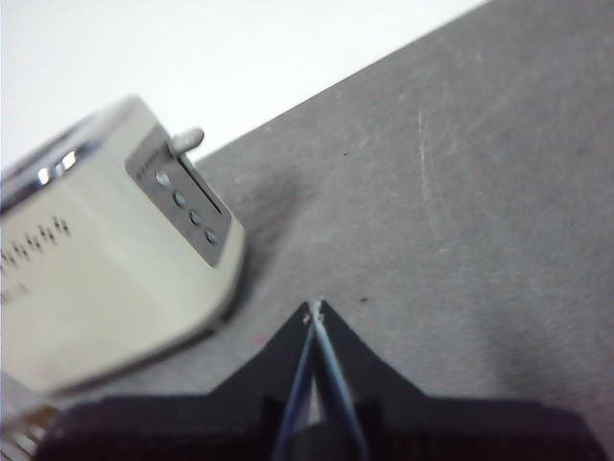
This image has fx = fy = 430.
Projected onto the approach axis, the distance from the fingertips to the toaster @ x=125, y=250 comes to 18.9cm.
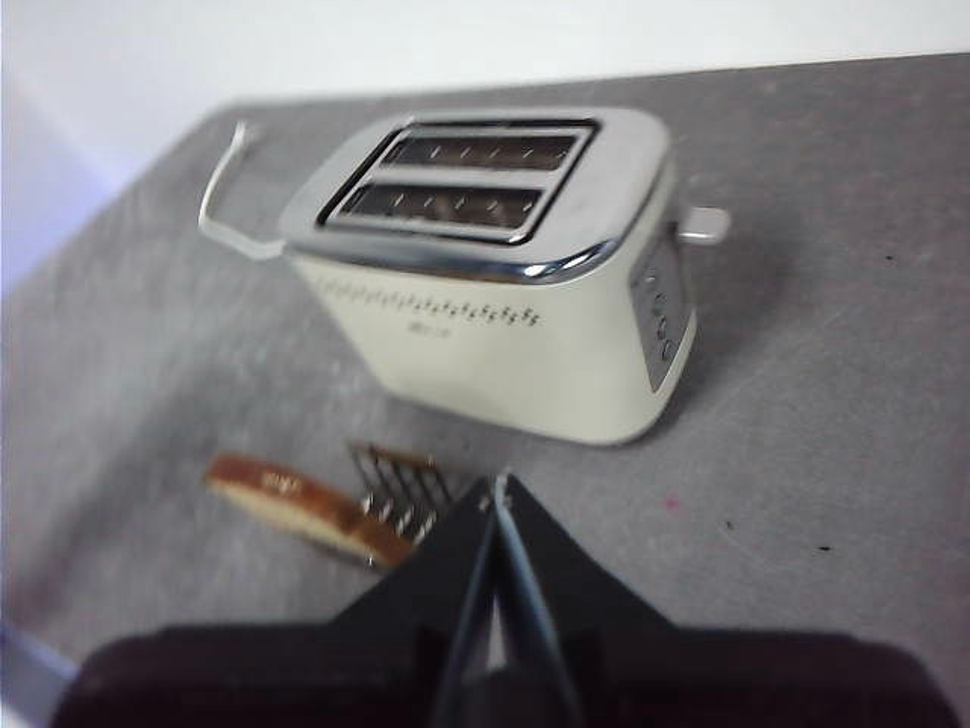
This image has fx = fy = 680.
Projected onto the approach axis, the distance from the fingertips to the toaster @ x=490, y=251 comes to 26.0cm.
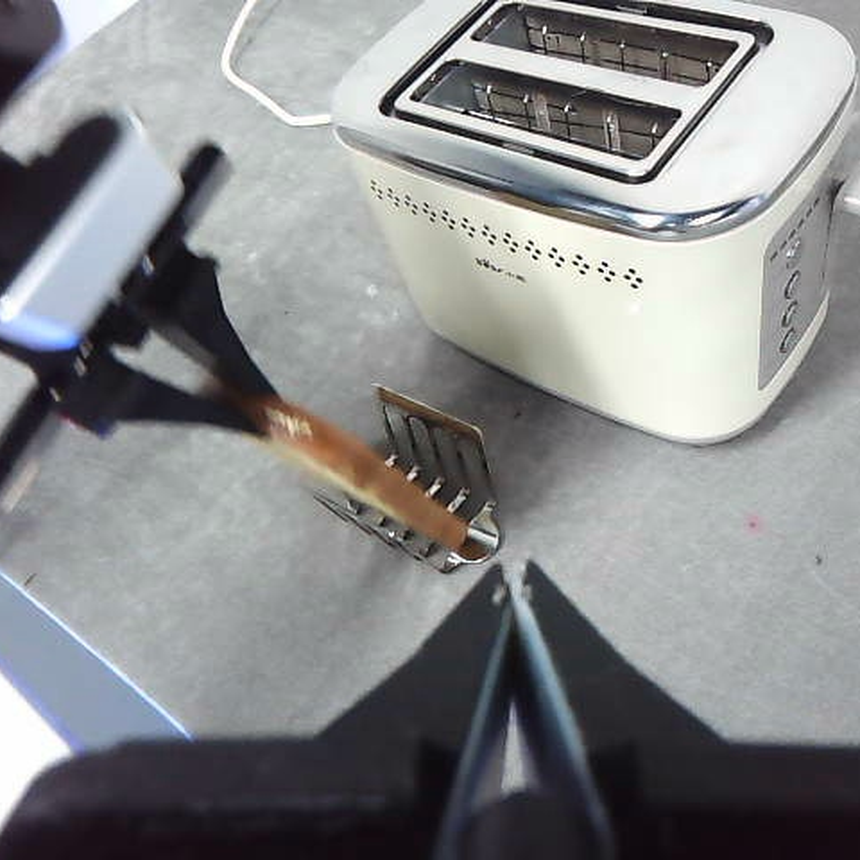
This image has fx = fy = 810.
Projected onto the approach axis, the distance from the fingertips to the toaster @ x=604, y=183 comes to 25.1cm.
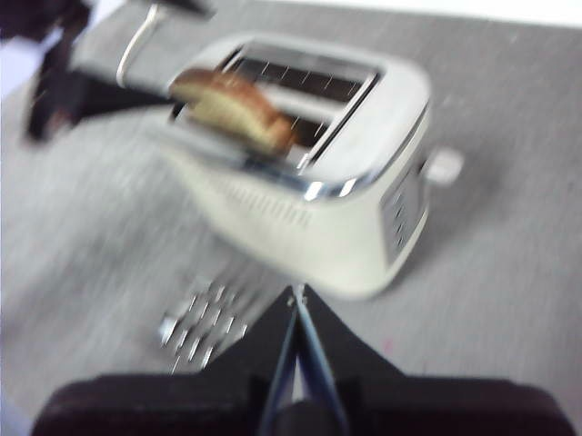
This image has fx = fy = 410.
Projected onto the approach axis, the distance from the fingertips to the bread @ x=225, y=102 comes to 22.0cm.
